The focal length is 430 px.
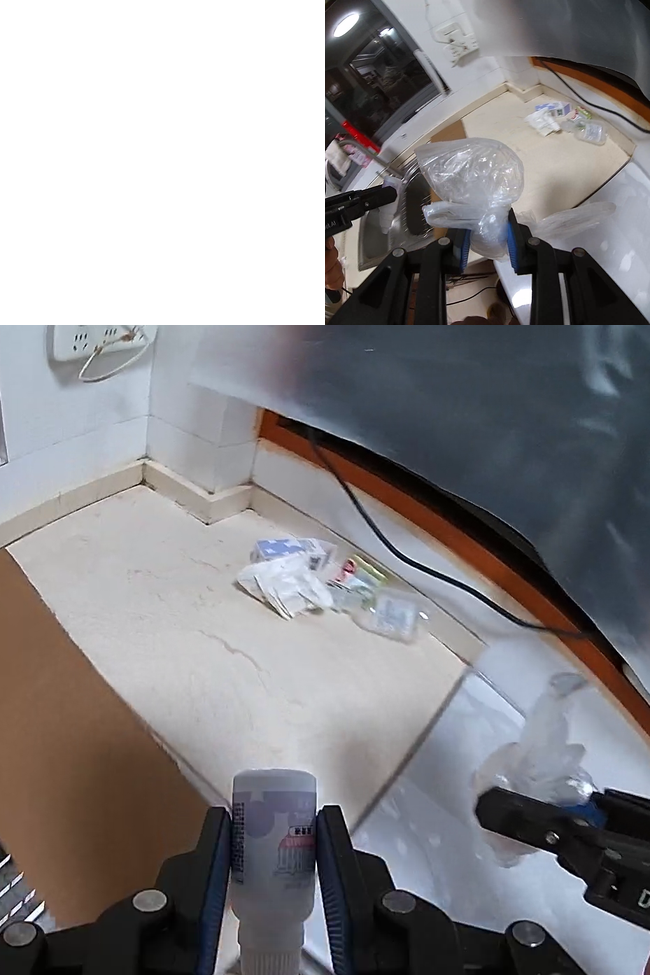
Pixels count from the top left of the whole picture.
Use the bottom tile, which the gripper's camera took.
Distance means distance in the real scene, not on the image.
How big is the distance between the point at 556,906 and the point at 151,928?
0.481 m

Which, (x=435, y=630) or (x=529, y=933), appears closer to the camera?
(x=529, y=933)

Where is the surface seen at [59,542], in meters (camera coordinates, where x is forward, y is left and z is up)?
(0.478, 0.339, 0.155)

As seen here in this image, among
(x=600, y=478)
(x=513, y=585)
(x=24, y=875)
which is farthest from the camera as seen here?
(x=513, y=585)

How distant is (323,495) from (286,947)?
53.3 cm

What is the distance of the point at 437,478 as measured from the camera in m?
0.384

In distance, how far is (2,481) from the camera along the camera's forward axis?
40.0cm

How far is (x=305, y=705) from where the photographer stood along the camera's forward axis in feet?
1.405

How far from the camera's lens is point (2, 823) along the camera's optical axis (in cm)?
25.3

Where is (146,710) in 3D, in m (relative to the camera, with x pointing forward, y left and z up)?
(0.370, 0.163, -0.053)

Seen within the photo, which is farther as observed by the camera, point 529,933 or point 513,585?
point 513,585

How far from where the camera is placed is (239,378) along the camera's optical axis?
356mm

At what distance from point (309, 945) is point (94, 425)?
2.139ft

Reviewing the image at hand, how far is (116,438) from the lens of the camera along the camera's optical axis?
0.521m

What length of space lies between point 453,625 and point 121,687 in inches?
15.47

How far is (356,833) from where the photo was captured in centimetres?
35.9

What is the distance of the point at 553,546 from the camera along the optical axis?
1.202 feet
